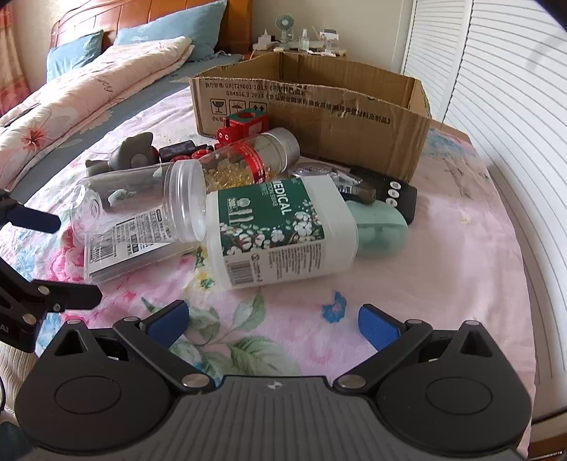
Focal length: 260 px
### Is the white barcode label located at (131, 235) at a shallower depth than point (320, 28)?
Yes.

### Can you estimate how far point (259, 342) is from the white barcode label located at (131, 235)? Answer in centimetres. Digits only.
12.2

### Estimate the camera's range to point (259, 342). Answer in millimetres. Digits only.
141

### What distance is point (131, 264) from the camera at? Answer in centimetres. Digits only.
16.6

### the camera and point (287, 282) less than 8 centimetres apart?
No.

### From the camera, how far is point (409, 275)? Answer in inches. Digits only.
6.7

